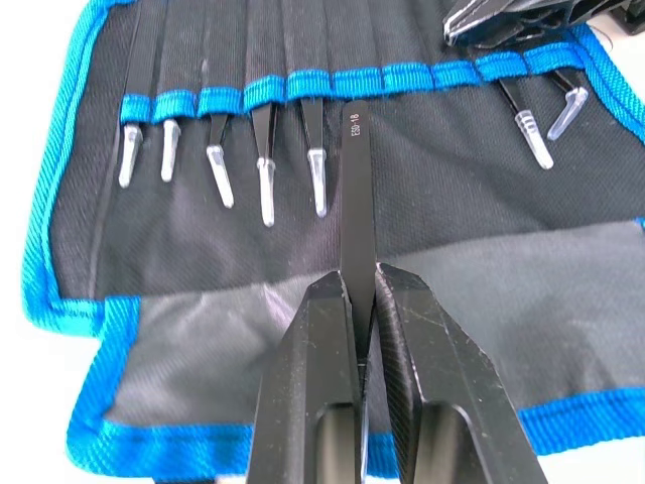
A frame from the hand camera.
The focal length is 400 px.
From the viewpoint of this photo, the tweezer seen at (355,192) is 11.0 cm away.
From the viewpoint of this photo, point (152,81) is 15.8 cm away.
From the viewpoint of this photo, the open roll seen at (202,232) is 12.6 cm away.
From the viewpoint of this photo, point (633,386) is 9.6 cm away.
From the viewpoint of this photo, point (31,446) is 9.6 cm away.
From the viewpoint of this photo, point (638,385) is 9.6 cm away.
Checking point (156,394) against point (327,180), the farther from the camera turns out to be point (327,180).
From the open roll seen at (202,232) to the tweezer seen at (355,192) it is 5.1 cm.
